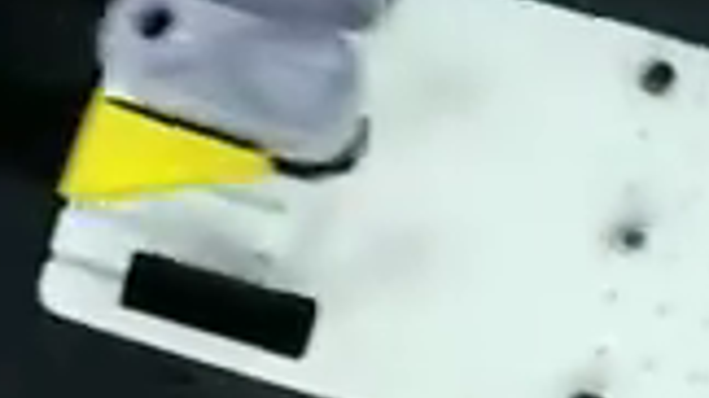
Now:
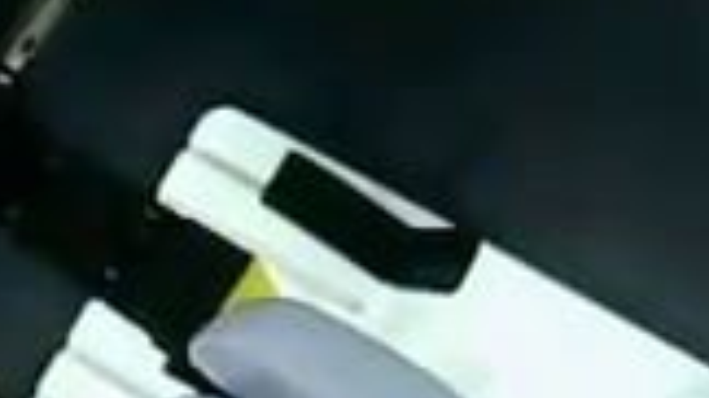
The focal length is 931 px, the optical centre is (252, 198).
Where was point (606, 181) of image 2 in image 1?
out of view
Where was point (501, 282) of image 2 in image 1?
out of view
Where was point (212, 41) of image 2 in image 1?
out of view
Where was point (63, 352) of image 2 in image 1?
[80, 157]
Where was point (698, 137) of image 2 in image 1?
out of view
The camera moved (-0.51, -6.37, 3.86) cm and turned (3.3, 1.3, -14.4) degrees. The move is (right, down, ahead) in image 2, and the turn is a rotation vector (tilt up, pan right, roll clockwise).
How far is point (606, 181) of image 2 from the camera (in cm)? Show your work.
Same point in image 1: out of view, so can't triangulate
Depth ≈ 31.4 cm
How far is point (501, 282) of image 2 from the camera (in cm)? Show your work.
Same point in image 1: out of view, so can't triangulate
Depth ≈ 30.1 cm
